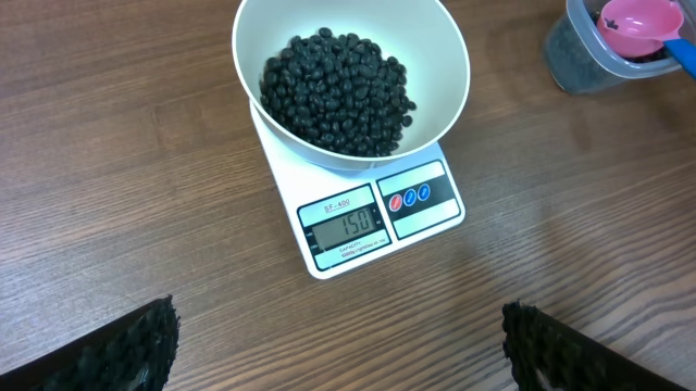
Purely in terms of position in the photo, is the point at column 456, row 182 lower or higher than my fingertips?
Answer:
Higher
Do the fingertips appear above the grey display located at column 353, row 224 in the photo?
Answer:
No
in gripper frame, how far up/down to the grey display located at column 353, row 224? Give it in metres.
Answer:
Down by 0.078 m
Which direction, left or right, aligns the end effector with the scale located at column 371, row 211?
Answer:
Right
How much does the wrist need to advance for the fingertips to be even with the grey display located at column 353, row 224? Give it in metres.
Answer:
0.184 m
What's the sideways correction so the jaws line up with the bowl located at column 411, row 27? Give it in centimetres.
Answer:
Right by 5.3 cm
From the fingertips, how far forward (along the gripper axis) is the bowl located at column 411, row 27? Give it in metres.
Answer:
0.257 m
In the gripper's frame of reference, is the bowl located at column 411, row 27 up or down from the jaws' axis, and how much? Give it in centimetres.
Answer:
Up by 7.0 cm
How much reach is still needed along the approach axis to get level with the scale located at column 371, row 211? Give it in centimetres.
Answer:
19.4 cm
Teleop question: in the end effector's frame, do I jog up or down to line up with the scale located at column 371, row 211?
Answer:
Down
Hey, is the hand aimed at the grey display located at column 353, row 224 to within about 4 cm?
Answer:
No
